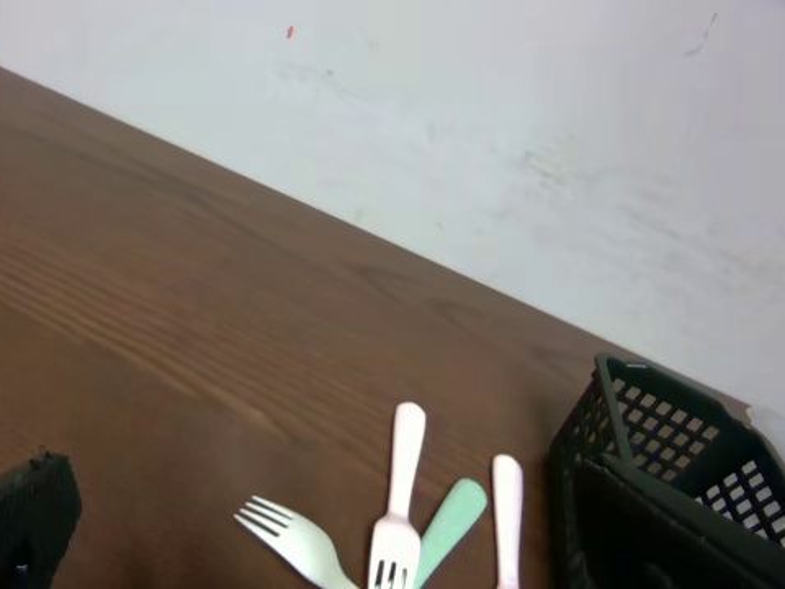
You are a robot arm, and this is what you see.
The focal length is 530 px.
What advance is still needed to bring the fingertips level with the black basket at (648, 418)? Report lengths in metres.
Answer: Around 0.235 metres forward.
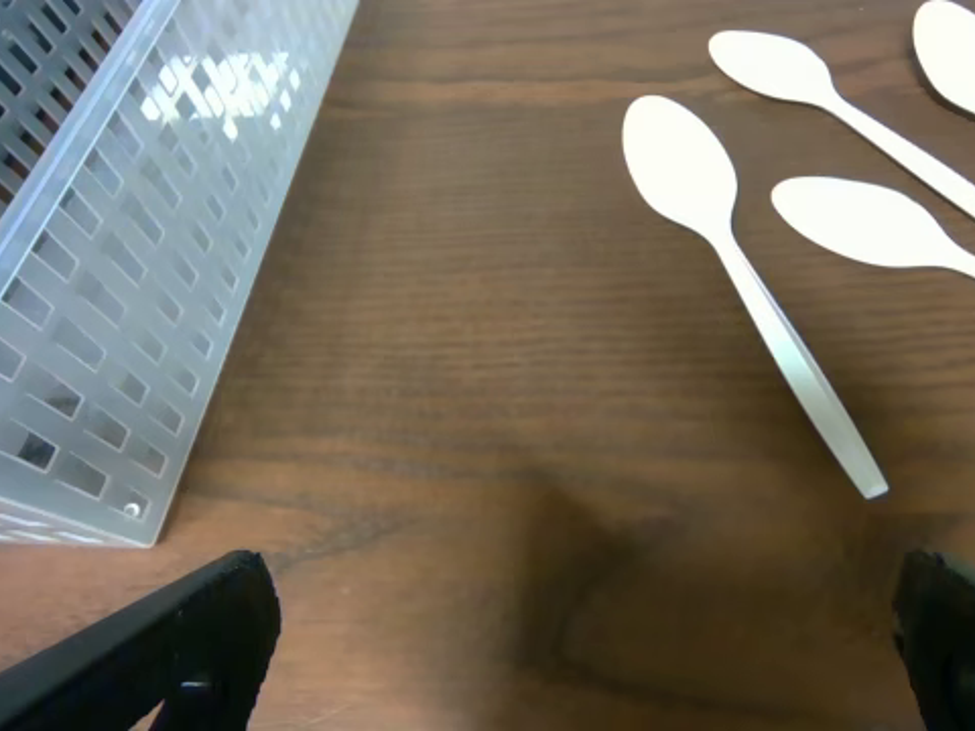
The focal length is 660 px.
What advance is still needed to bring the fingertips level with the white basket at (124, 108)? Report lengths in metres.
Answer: Around 0.117 metres forward.
